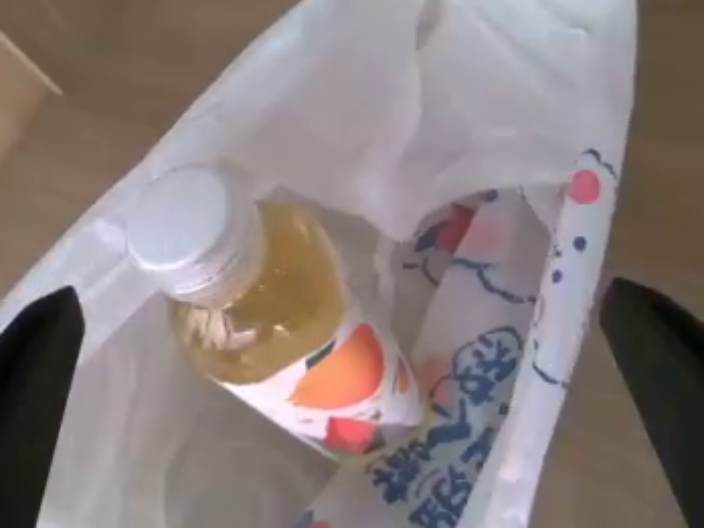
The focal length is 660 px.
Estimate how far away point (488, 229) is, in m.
0.320
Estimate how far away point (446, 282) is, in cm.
32.6
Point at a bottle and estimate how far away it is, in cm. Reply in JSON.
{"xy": [278, 334], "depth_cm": 21.5}
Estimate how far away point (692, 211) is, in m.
0.312
